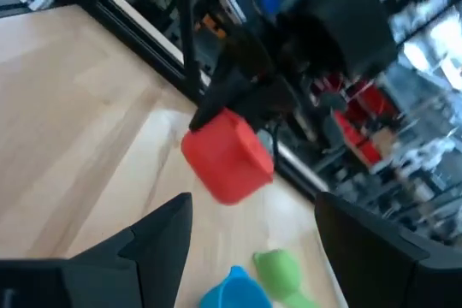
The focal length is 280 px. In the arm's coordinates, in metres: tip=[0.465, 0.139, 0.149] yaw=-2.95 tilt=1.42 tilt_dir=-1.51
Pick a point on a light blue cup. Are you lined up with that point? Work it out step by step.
Light blue cup: pixel (237, 293)
Spot straight below the gripper: below the picture
Error right in the picture ≈ 0.111 m
Error up in the picture ≈ 0.066 m
Picture right, in the arm's axes = (cos(yaw), sin(yaw)) = (cos(-2.95), sin(-2.95)) = (-0.982, -0.190)
Picture up, in the arm's axes = (-sin(yaw), cos(yaw)) = (0.190, -0.982)
Move = error right × picture right + error up × picture up = 0.111 × (-0.982, -0.190) + 0.066 × (0.190, -0.982) = (-0.096, -0.086) m
New position = tip + move = (0.465, 0.139) + (-0.096, -0.086) = (0.369, 0.053) m
Distance to move = √((-0.096)² + (-0.086)²) = 0.129 m
Lined up (within 0.02 m)? 0.129 ≥ 0.02, so no
